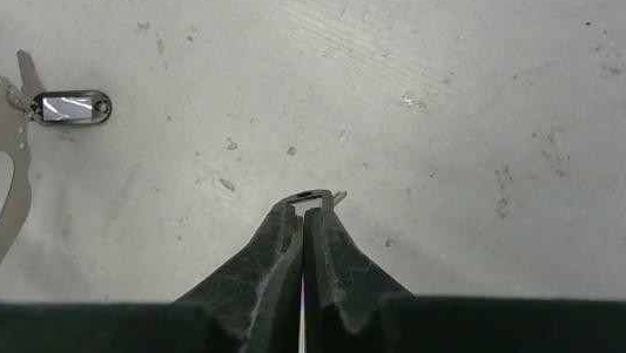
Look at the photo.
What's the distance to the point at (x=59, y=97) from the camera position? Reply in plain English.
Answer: Depth: 325 millimetres.
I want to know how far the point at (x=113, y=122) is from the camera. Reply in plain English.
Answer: 323 millimetres, roughly.
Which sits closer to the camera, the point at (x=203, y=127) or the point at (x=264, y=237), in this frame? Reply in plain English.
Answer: The point at (x=264, y=237) is in front.
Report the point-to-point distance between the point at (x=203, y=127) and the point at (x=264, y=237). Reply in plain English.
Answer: Just about 213 millimetres.
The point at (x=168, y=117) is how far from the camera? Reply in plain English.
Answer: The depth is 316 millimetres.
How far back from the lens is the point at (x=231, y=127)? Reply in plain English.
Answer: It's about 308 millimetres away.
